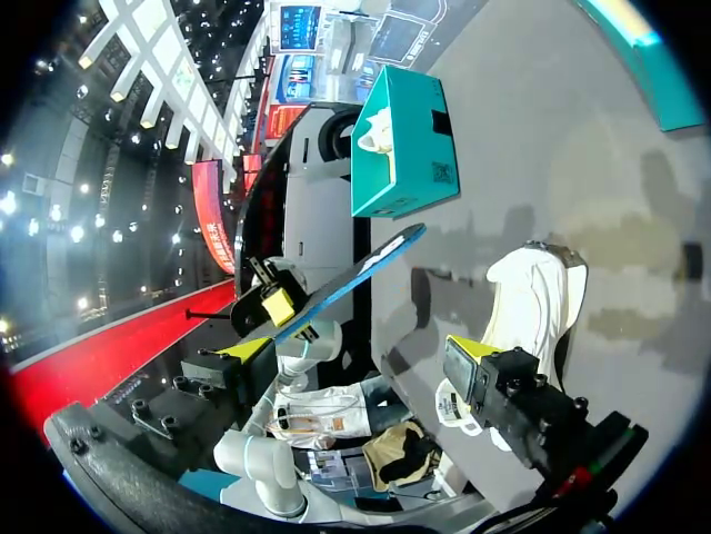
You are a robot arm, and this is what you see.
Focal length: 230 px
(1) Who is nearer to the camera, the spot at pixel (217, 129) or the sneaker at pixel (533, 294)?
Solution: The sneaker at pixel (533, 294)
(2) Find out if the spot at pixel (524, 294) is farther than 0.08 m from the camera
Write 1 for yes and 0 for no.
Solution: 1
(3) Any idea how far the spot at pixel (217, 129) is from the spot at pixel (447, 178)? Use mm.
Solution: 7423 mm
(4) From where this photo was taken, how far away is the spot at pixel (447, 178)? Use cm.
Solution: 41.5 cm
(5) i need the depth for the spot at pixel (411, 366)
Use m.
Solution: 0.637 m
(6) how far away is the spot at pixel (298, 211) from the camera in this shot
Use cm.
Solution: 252.0 cm
